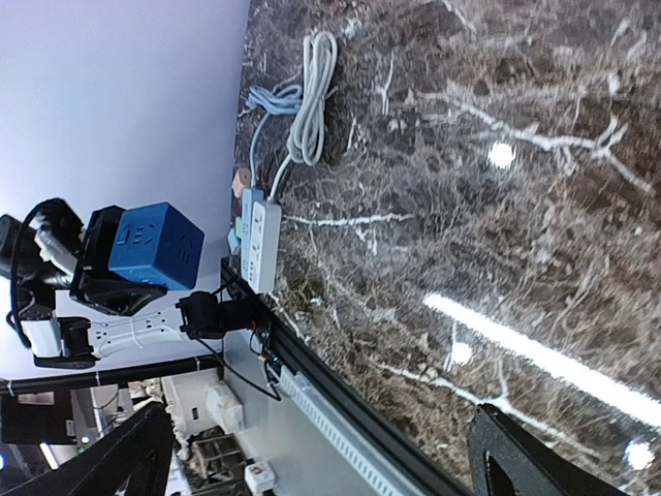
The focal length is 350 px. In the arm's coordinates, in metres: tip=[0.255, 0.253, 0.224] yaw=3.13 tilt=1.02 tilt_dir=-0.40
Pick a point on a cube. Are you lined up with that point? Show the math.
Cube: at (156, 246)
Where the gripper would land if it went straight down: (570, 298)
Gap right in the picture ≈ -0.219 m
Gap up in the picture ≈ 0.034 m
Picture right, in the arm's axes = (cos(yaw), sin(yaw)) = (cos(3.13), sin(3.13)) = (-1.000, 0.012)
Picture up, in the arm's axes = (-sin(yaw), cos(yaw)) = (-0.012, -1.000)
Move = gap right × picture right + gap up × picture up = -0.219 × (-1.000, 0.012) + 0.034 × (-0.012, -1.000) = (0.219, -0.037) m
Target = tip + move = (0.255, 0.253) + (0.219, -0.037) = (0.474, 0.216) m
Length of the move = √(0.219² + (-0.037)²) = 0.222 m
Lined up (within 0.02 m)? 0.222 ≥ 0.02, so no
